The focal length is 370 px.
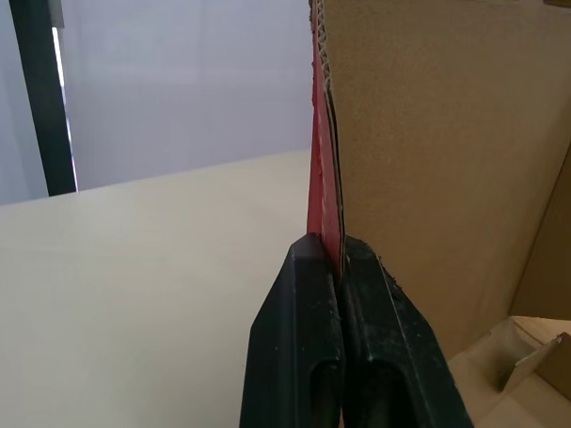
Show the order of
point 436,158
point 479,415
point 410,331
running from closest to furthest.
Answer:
point 410,331 < point 436,158 < point 479,415

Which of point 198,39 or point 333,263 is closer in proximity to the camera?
point 333,263

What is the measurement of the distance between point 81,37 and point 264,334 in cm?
65.2

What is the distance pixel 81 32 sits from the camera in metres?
0.559

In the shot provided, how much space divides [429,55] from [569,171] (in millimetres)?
175

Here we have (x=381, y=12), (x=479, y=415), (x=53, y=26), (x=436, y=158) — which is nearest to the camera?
(x=381, y=12)

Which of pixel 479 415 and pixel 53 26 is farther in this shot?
pixel 53 26

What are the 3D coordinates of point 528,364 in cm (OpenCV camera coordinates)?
(16.7, 10.4, 25.1)

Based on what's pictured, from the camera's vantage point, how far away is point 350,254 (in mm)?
76

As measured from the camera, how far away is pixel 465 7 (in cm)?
13.0

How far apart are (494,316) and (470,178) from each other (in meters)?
0.147

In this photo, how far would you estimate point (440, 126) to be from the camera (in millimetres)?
146

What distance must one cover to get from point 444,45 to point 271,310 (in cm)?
11.6

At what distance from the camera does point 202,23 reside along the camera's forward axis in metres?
0.635

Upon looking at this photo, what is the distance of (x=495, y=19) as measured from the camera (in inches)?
5.64

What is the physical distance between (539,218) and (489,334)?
0.097m

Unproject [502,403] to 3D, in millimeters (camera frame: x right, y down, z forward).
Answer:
(146, 127, 245)

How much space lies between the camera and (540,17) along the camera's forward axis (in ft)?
0.524

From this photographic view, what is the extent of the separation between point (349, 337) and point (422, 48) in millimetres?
105

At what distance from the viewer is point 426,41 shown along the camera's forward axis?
12.3cm

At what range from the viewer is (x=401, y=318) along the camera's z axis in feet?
0.213

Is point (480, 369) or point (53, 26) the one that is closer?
point (480, 369)

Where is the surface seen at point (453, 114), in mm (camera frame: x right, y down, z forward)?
(68, -40, 148)
